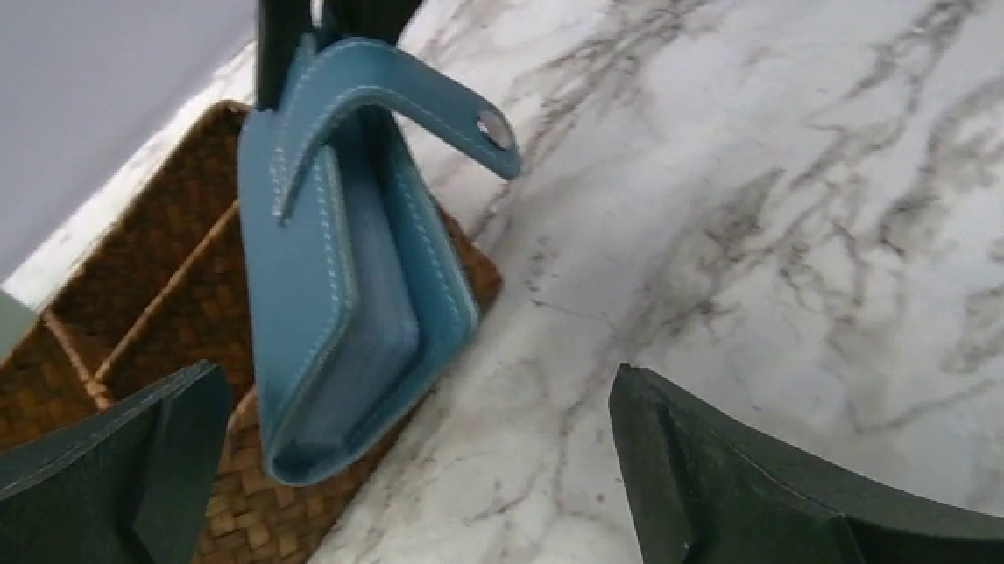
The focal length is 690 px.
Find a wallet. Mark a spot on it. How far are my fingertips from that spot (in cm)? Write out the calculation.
Where the fingertips would meet: at (417, 384), depth ≈ 14.9 cm
Wallet: at (363, 310), depth ≈ 12.2 cm
Ahead = object depth - fingertip depth = 12.2 - 14.9 = -2.7 cm
Right of the fingertips ≈ -0.8 cm
Down from the fingertips ≈ -1.6 cm
Total distance = √(ahead² + right² + down²) = √((-2.7)² + (-0.8)² + (-1.6)²) = 3.2 cm
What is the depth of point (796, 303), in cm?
24.2
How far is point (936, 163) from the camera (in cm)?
24.1
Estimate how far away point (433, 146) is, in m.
0.394
